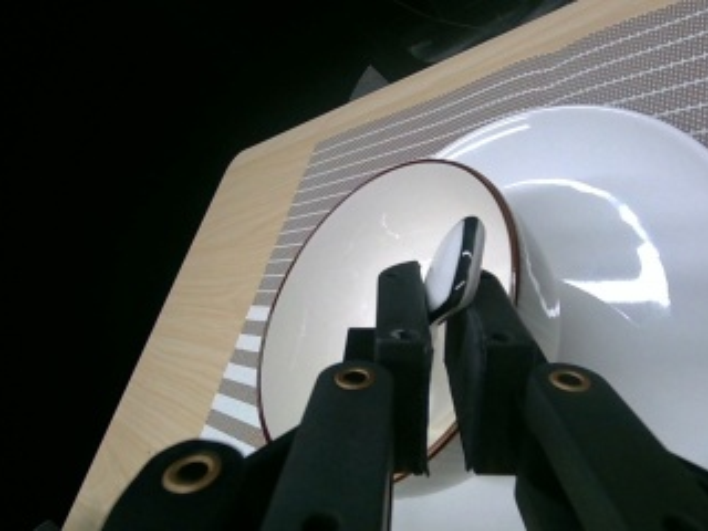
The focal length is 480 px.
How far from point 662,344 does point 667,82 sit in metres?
0.113

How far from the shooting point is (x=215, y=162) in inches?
45.05

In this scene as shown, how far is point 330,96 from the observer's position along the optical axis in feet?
4.481

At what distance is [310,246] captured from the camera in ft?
0.662

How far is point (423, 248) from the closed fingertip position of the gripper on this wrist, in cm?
7.0

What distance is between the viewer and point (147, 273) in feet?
3.428

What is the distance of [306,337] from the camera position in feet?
0.632

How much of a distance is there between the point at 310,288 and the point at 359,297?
21 millimetres

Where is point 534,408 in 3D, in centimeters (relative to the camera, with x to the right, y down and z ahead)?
(2.5, 2.0, 6.5)

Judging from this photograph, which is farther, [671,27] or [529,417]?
[671,27]

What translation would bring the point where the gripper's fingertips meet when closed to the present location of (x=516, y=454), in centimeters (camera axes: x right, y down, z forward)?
(0.9, 2.0, -4.0)

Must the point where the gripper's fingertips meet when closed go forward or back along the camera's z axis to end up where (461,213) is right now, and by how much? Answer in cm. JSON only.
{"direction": "forward", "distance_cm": 4.4}

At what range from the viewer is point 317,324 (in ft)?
0.638

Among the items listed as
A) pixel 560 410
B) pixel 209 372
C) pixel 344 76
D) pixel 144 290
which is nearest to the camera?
pixel 560 410

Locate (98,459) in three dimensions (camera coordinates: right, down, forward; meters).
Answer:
(-0.241, 0.183, 0.465)

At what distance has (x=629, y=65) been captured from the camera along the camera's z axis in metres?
0.206

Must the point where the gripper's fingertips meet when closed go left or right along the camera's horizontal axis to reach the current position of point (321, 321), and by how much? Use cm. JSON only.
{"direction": "left", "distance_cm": 2.9}

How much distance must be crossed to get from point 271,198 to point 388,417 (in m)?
0.386

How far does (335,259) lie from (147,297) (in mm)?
950

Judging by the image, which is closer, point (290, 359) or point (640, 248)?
point (640, 248)

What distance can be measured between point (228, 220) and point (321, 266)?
309 millimetres

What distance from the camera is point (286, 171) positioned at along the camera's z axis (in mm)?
434

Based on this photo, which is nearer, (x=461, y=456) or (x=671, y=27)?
(x=461, y=456)

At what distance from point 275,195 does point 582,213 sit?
291 millimetres

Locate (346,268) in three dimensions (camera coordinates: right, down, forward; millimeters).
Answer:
(-3, 1, 197)

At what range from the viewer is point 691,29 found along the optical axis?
191 millimetres

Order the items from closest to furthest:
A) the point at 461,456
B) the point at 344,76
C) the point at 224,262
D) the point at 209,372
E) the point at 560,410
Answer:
the point at 560,410 < the point at 461,456 < the point at 209,372 < the point at 224,262 < the point at 344,76
